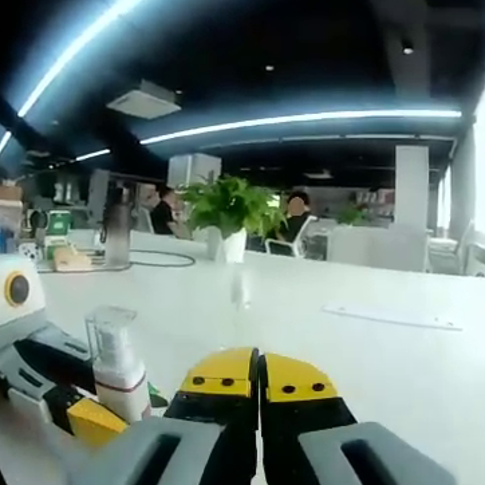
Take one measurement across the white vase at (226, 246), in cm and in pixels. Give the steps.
Actual size: about 13.4 cm
Endpoints: (208, 245), (244, 247)
Apparent size = sqrt((244 - 208)^2 + (247 - 245)^2) = 36 px
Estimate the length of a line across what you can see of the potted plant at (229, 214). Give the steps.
Actual size: about 25.6 cm
Endpoints: (206, 229), (267, 190)
Apparent size = sqrt((267 - 206)^2 + (229 - 190)^2) = 72 px
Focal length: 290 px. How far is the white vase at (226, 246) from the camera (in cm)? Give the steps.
Distance = focal length * actual size / apparent size = 290 * 13.4 / 36 = 107.9 cm
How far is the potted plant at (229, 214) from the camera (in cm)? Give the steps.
Distance = focal length * actual size / apparent size = 290 * 25.6 / 72 = 103.1 cm
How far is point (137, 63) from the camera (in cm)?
286.0
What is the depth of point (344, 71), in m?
2.94
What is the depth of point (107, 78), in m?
3.07
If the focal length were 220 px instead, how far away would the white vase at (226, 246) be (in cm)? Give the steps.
Distance = focal length * actual size / apparent size = 220 * 13.4 / 36 = 81.9 cm
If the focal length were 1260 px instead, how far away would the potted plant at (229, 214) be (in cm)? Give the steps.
Distance = focal length * actual size / apparent size = 1260 * 25.6 / 72 = 448.0 cm
